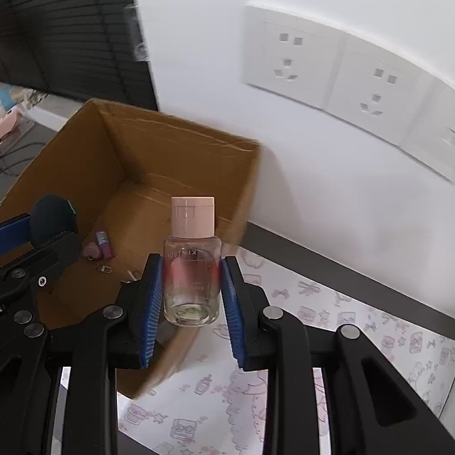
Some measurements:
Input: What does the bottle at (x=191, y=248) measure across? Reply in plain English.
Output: Looks like 2.5 cm.
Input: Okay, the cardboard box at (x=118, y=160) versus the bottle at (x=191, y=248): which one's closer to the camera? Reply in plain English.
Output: Going with the bottle.
